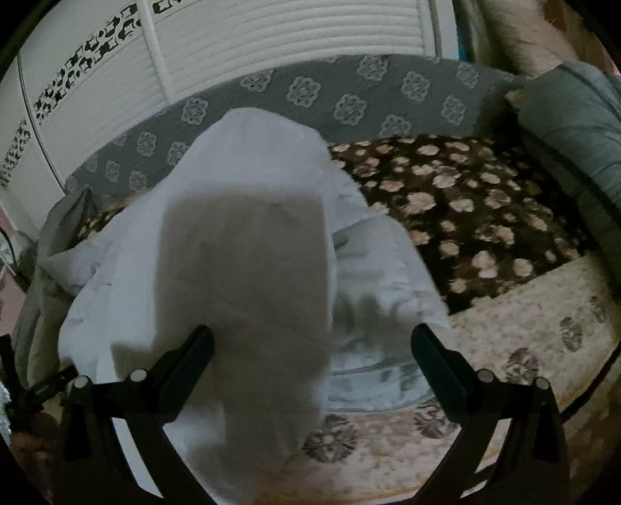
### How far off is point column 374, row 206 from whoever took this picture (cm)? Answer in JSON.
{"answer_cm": 35.7}

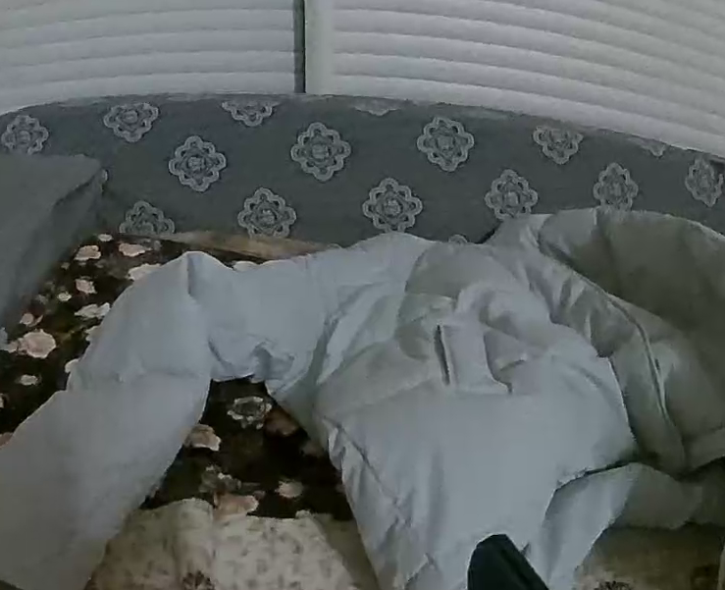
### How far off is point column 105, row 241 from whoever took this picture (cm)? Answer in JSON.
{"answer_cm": 84.8}

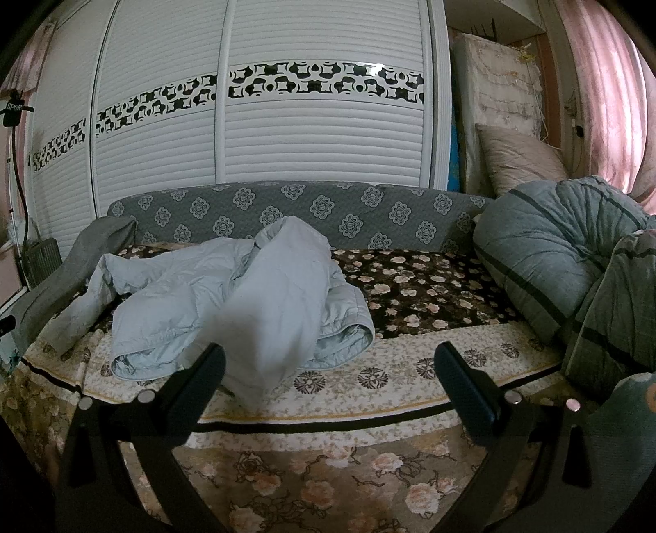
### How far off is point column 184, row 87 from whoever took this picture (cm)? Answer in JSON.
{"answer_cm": 84.1}

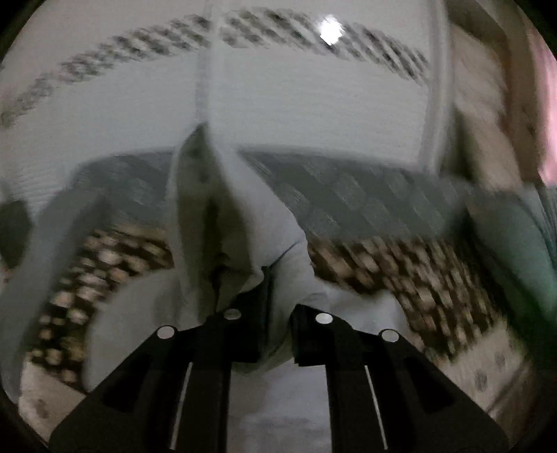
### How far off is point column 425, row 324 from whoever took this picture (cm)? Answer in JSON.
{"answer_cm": 36.0}

